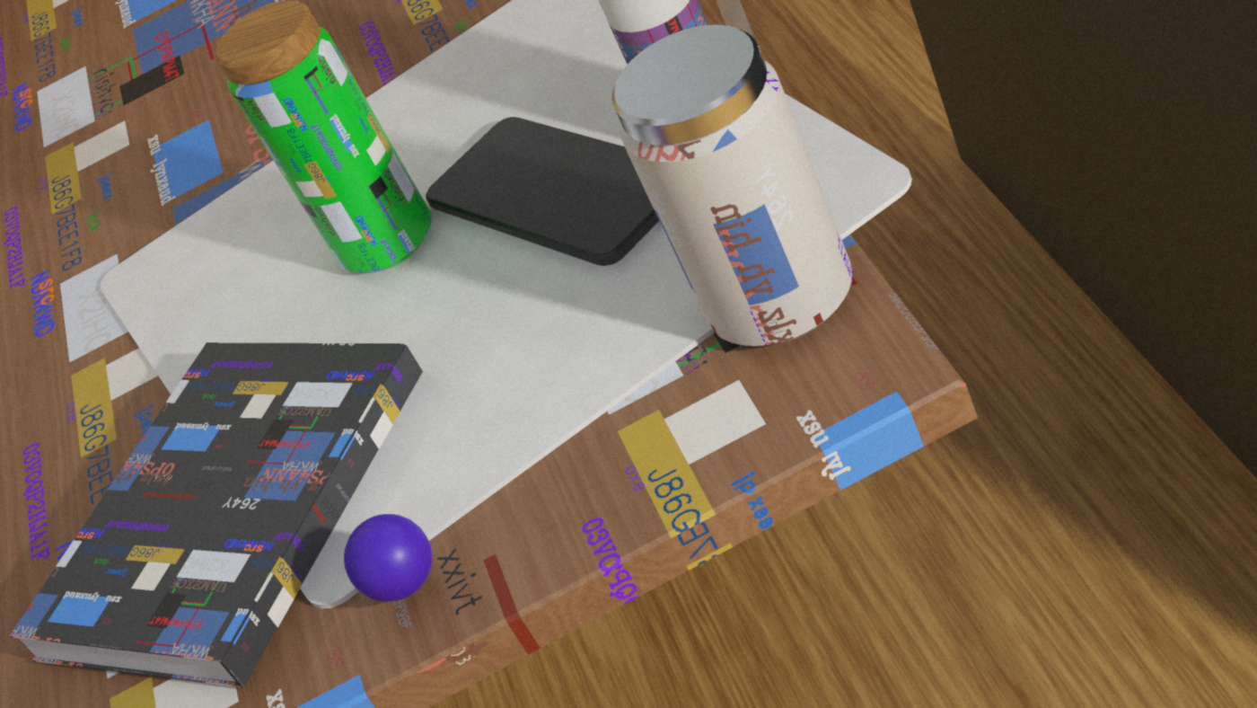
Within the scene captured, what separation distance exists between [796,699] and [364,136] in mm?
822

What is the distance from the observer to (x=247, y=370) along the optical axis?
993mm

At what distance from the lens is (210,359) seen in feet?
3.321

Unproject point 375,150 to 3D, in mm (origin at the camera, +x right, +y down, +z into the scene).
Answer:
(-136, -110, 1009)

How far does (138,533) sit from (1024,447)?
1032 mm

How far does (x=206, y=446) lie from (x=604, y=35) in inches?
14.37

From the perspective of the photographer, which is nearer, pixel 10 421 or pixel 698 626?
pixel 10 421

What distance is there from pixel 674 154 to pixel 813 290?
0.104m

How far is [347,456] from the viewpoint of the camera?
3.011ft

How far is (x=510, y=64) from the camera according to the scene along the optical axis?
115.9cm

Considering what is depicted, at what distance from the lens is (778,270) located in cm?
85.0

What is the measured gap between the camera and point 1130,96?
4.745 ft

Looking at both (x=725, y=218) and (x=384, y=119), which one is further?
(x=384, y=119)

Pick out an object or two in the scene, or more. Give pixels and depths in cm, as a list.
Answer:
- jar [733,184]: 81.6 cm
- phone [549,190]: 103.1 cm

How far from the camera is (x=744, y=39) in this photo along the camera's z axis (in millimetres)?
819

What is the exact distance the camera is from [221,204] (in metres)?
1.167

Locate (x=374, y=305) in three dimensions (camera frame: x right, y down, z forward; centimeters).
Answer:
(-14.0, -2.7, 103.0)

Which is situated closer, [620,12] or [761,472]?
[761,472]
